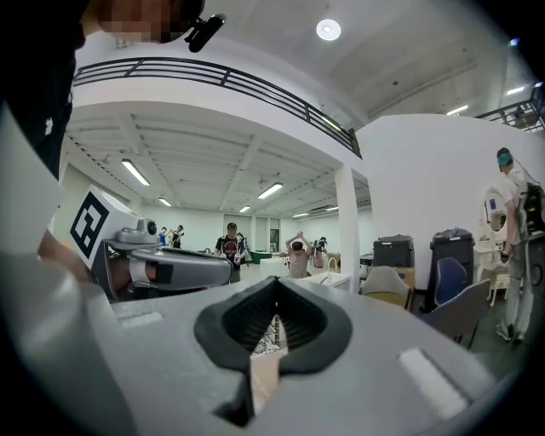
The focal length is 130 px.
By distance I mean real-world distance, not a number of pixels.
<question>Pixel x=235, y=155 to pixel x=392, y=213, how far? Write numbers in words.</question>
<answer>Ten feet</answer>
<question>How far is pixel x=392, y=213 from me, looking through this camera? Write numbers in words.</question>
<answer>Six feet</answer>
<question>How long would a straight line from pixel x=284, y=238 to pixel x=243, y=182 be? Write numbers in words.</question>
<answer>Eleven feet</answer>
<question>How far is pixel x=347, y=252 from where the picture was taken? Write numbers in words.</question>
<answer>Six feet</answer>
<question>Compute the depth of pixel x=278, y=103 in camera coordinates. Write numbers in words.</question>
<answer>Six feet</answer>
<question>Could you check if pixel x=243, y=182 is closer to the camera than 6 feet?</question>
<answer>No</answer>
<question>Pixel x=215, y=134 and pixel x=235, y=155: which one is nearer to the camera?</question>
<answer>Pixel x=215, y=134</answer>
